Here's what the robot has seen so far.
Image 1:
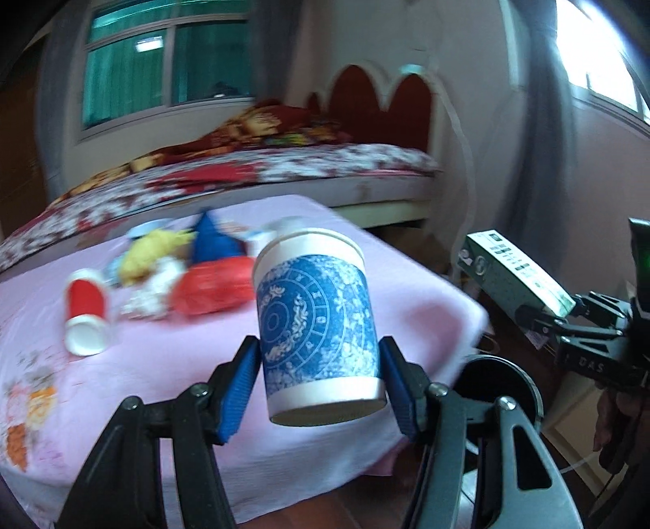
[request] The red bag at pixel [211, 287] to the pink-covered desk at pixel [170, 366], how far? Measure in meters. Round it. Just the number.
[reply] 0.09
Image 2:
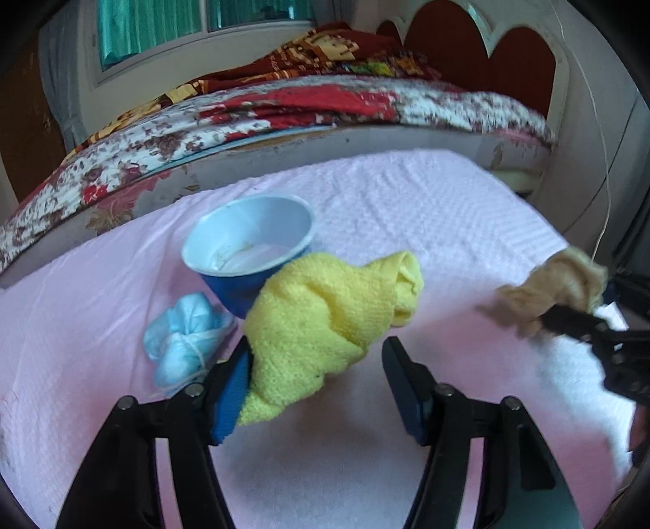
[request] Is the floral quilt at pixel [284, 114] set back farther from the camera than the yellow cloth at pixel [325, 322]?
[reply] Yep
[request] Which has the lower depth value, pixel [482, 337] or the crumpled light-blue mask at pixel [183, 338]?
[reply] crumpled light-blue mask at pixel [183, 338]
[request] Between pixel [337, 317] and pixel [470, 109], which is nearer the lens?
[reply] pixel [337, 317]
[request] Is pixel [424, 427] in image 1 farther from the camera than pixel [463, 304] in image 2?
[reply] Nope
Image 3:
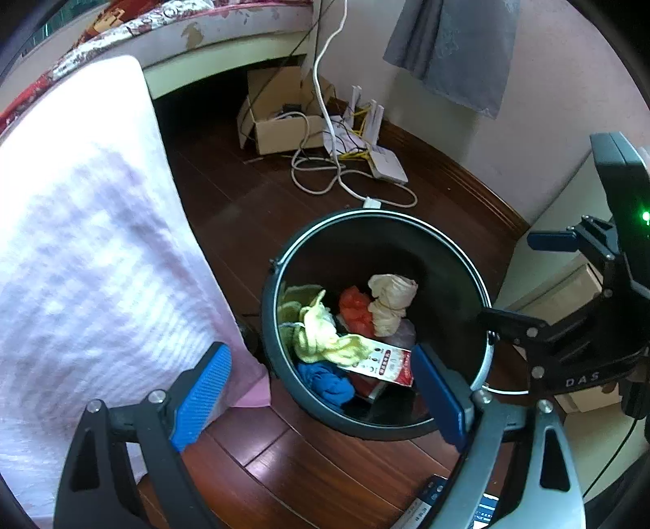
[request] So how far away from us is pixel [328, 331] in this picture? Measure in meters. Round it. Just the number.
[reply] 0.34
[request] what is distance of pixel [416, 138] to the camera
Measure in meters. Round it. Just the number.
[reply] 0.67
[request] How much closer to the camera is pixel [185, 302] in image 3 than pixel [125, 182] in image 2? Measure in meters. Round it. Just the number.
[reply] 0.15
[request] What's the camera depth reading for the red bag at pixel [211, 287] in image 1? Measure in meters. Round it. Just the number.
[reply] 0.22
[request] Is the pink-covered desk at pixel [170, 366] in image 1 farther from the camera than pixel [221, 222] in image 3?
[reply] Nope
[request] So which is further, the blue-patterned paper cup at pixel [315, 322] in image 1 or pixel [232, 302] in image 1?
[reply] pixel [232, 302] in image 1
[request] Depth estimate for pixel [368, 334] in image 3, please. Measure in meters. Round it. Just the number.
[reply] 0.37
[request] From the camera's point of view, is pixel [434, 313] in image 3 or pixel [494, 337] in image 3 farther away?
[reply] pixel [434, 313] in image 3
